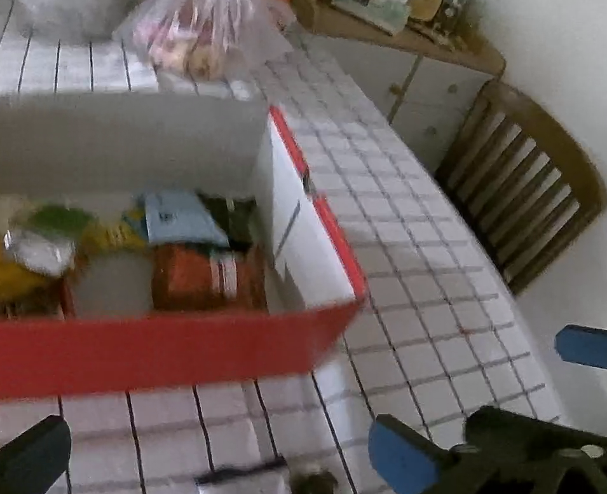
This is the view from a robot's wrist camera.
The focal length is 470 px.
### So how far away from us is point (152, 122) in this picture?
0.381 m

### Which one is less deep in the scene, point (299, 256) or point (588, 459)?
point (588, 459)

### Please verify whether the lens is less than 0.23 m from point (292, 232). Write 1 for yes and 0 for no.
0

